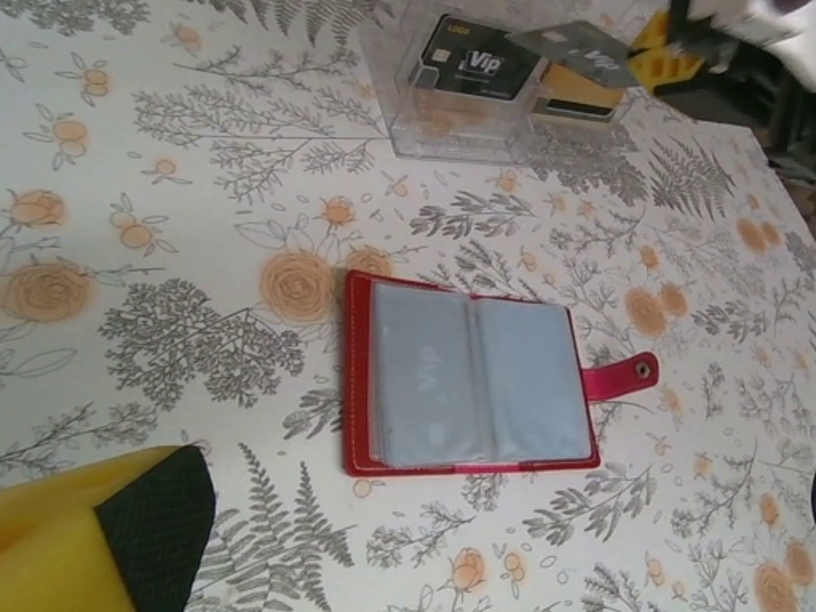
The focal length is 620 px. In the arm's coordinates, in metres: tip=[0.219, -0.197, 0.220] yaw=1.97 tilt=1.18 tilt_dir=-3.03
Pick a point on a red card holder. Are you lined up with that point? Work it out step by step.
Red card holder: at (633, 374)
Spot straight below the gripper: (203, 608)
Gap right in the picture ≈ 0.214 m
Gap up in the picture ≈ 0.135 m
Picture right, in the arm's axes = (cos(yaw), sin(yaw)) = (cos(1.97), sin(1.97)) = (-0.389, 0.921)
Picture up, in the arm's axes = (-sin(yaw), cos(yaw)) = (-0.921, -0.389)
Move = gap right * picture right + gap up * picture up = 0.214 * (-0.389, 0.921) + 0.135 * (-0.921, -0.389) = (-0.208, 0.145) m
Goal = tip + move = (0.219, -0.197) + (-0.208, 0.145) = (0.011, -0.052) m
Distance to move = sqrt((-0.208)^2 + 0.145^2) = 0.254 m
Lined up (within 0.02 m)? 0.254 >= 0.02, so no
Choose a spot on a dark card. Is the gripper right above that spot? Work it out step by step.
Dark card: at (470, 58)
Spot straight below the gripper: (203, 608)
Gap right in the picture ≈ 0.072 m
Gap up in the picture ≈ 0.310 m
Picture right, in the arm's axes = (cos(yaw), sin(yaw)) = (cos(1.97), sin(1.97)) = (-0.389, 0.921)
Picture up, in the arm's axes = (-sin(yaw), cos(yaw)) = (-0.921, -0.389)
Move = gap right * picture right + gap up * picture up = 0.072 * (-0.389, 0.921) + 0.310 * (-0.921, -0.389) = (-0.314, -0.054) m
Goal = tip + move = (0.219, -0.197) + (-0.314, -0.054) = (-0.095, -0.251) m
Distance to move = sqrt((-0.314)^2 + (-0.054)^2) = 0.319 m
Lined up (within 0.02 m)? 0.319 >= 0.02, so no
